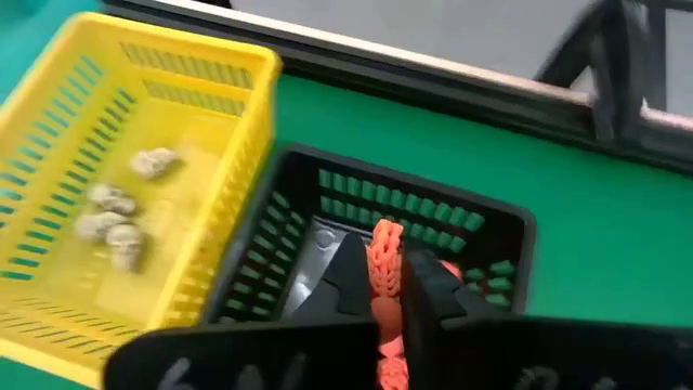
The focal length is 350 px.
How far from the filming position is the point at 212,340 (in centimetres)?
3.6

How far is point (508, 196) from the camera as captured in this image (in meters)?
0.201

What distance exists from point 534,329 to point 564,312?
0.175 m

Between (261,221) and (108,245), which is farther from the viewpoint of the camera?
(108,245)

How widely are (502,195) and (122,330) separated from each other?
0.698 ft

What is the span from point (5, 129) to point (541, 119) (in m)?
0.276

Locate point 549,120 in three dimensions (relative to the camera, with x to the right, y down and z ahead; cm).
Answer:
(11.8, -4.4, 20.4)

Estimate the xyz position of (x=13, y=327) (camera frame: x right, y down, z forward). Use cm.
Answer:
(-13.4, 5.3, 14.0)

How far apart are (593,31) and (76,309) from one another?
0.330 m

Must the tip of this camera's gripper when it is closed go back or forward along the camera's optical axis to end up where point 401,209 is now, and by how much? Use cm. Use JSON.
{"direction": "forward", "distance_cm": 6.0}

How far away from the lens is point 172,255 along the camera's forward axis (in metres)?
0.190

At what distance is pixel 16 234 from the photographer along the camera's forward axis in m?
0.169

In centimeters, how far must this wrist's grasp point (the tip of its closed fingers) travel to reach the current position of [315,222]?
9.4

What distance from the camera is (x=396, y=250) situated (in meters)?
0.097

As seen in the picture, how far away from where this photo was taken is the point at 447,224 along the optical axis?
16.6 cm

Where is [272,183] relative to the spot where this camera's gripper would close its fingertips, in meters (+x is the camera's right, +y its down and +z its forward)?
(-0.044, -0.024, 0.043)

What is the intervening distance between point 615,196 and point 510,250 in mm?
105

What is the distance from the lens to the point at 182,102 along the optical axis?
0.219m

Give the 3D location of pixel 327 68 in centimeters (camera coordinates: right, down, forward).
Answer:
(-1.3, -8.0, 21.9)

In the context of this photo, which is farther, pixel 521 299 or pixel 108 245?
pixel 108 245

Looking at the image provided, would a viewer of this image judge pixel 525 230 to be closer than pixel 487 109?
Yes

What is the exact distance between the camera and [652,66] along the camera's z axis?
0.190m

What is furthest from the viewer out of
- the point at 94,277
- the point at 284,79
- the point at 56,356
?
the point at 284,79

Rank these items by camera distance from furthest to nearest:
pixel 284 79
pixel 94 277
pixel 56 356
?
pixel 284 79 → pixel 94 277 → pixel 56 356

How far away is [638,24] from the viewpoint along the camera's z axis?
0.599ft

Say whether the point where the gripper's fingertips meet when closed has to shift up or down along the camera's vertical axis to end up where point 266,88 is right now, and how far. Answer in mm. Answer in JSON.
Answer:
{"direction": "up", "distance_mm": 70}
